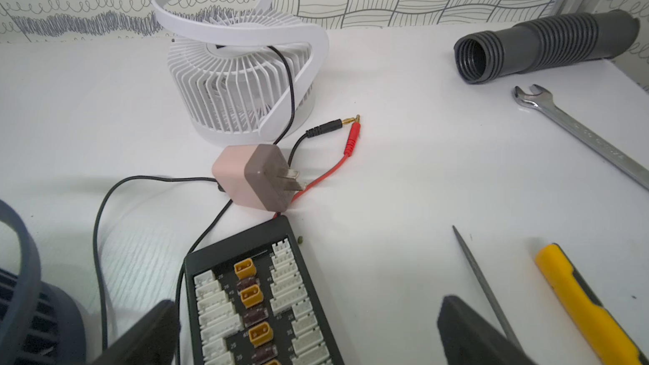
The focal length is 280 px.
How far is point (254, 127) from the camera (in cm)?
24.1
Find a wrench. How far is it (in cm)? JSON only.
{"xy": [603, 152], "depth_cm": 22.4}
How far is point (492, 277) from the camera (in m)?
0.169
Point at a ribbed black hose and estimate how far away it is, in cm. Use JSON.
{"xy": [542, 44], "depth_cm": 27.3}
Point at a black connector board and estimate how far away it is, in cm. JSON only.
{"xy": [264, 326], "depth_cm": 14.8}
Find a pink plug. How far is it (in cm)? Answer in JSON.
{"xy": [252, 176], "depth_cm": 17.2}
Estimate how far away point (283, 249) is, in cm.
17.3
